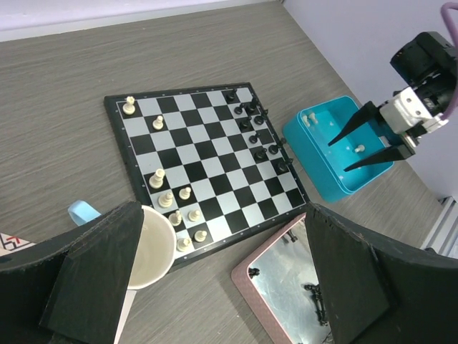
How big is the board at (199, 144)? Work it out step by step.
True span ~ 27.7 cm
Opposite edges: (176, 90), (240, 240)
Span in pixels = sqrt((240 - 176)**2 + (240 - 90)**2) = 163 px
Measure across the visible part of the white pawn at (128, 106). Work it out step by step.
True span ~ 3.0 cm
Opposite edges: (128, 96), (128, 115)
Span in pixels = 115 - 96 = 19 px
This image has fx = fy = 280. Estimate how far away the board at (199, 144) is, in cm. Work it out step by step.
Depth = focal length * true span / span in pixels = 280 * 27.7 / 163 = 47.6 cm
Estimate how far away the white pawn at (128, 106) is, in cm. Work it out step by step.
Depth = focal length * true span / span in pixels = 280 * 3.0 / 19 = 44.2 cm
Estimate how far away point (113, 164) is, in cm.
41.0
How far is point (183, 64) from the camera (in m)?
0.543
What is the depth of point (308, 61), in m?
0.714
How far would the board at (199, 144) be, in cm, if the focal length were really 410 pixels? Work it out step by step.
Depth = focal length * true span / span in pixels = 410 * 27.7 / 163 = 69.7 cm
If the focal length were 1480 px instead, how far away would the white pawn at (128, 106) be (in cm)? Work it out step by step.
Depth = focal length * true span / span in pixels = 1480 * 3.0 / 19 = 233.7 cm
